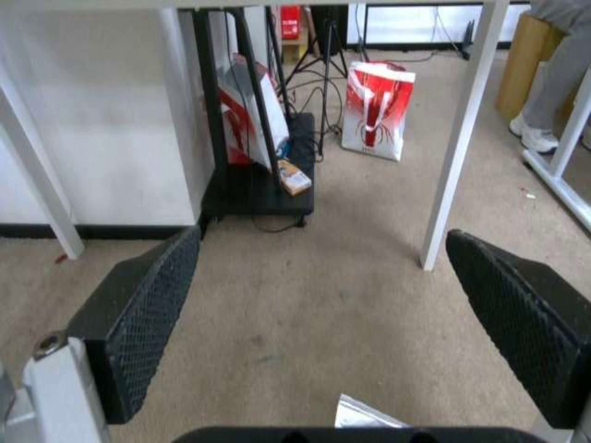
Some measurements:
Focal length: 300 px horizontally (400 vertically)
Prompt: Could you estimate how far the surface at <574, 98> is from the camera in metres?
Response: 1.40m.

Prompt: Calculate the distance from the surface at <574, 98> to the surface at <497, 149>. (Unit: metres)
Response: 0.38m.

Prompt: Distance from the surface at <92, 334> to the surface at <400, 288> in metres?
Response: 0.93m.

Prompt: The surface at <350, 23> to the surface at <368, 169>, how far in metres?
Response: 1.58m.

Prompt: what is distance of the surface at <350, 23> to the camera
(Unit: metres)
Response: 2.49m.

Prompt: 0.14m — is the surface at <92, 334> closer than that to the camera? Return a boolean.
Response: True

Prompt: Which sits further from the lens, the surface at <209, 339> or the surface at <497, 149>?
Response: The surface at <497, 149>.

Prompt: How much distance separates the camera from the surface at <368, 169> in metres?
Response: 1.36m.

